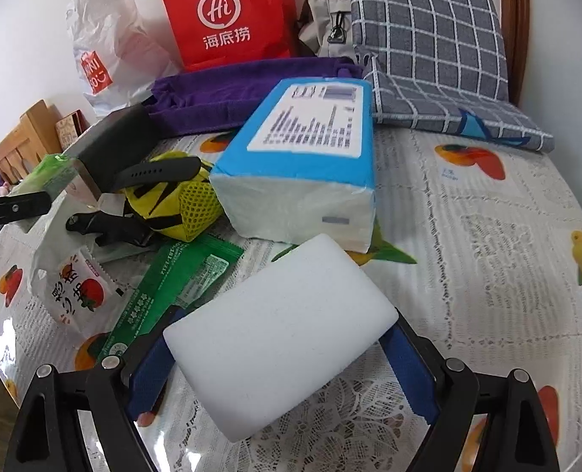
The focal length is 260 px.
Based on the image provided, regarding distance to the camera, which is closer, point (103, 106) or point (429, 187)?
point (429, 187)

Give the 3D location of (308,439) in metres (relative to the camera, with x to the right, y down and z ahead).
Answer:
(0.009, 0.093, 0.093)

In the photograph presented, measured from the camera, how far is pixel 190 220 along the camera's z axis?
16.0 cm

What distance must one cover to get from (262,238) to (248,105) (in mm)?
167

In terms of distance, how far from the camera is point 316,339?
3.39 inches

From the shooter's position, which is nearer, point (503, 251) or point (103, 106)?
point (503, 251)

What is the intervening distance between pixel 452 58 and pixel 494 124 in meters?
0.153

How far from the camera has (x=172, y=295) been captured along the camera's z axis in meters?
0.141

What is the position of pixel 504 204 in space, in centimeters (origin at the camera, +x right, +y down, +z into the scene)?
(18.3, -2.7, 16.8)

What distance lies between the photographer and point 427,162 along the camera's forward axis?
0.206 metres

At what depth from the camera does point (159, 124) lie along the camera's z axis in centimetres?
28.0

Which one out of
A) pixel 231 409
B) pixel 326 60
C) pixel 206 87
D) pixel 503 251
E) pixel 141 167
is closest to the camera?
pixel 231 409

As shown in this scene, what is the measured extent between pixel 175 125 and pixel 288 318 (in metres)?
0.289

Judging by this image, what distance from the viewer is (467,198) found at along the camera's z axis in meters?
0.176

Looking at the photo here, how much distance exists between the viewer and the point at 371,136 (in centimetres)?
14.2

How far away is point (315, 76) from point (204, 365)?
1.371ft

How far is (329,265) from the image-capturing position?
4.06 inches

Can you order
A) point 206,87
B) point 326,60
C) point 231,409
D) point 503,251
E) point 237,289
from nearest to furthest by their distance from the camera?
point 231,409 → point 237,289 → point 503,251 → point 326,60 → point 206,87

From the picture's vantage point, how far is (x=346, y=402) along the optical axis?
0.103 metres

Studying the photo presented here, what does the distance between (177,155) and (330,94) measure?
14.0cm

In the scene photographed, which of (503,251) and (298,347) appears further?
(503,251)

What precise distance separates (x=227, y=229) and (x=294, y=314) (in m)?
0.107

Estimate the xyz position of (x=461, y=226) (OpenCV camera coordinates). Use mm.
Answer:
(123, -7, 159)
